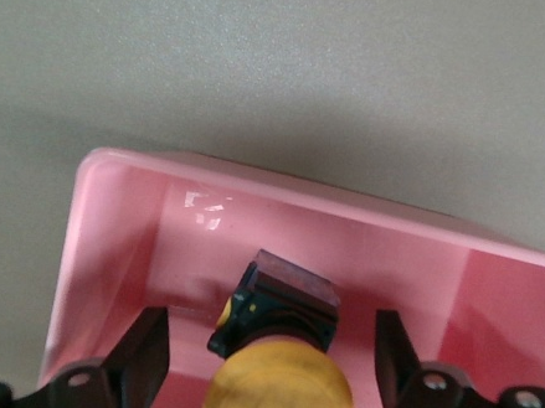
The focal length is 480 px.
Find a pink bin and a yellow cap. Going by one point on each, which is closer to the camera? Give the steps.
Pink bin: at (168, 230), depth ~ 19.3 cm
Yellow cap: at (277, 397), depth ~ 11.7 cm
Depths: 11.7 < 19.3
Answer: yellow cap
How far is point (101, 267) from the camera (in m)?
0.141
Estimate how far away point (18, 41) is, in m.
0.182
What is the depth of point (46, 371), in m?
0.123
